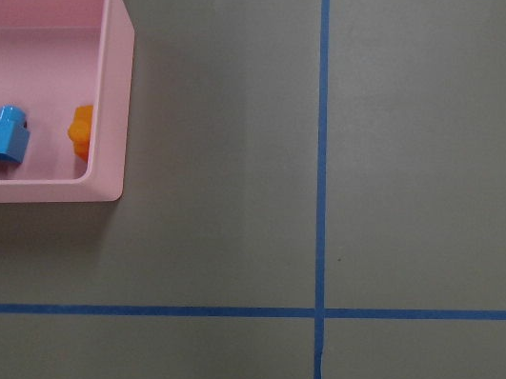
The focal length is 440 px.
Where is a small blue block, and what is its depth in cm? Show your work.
Position in the image: (11, 136)
Edge pixels: (11, 106), (11, 161)
Size in the image = 161 - 106 = 55 px
Physical size ≈ 6.2 cm
Distance = focal length * physical size / size in the image = 440 * 6.2 / 55 = 49.6 cm
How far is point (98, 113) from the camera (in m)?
0.41
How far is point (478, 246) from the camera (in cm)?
48.9
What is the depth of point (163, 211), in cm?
48.9
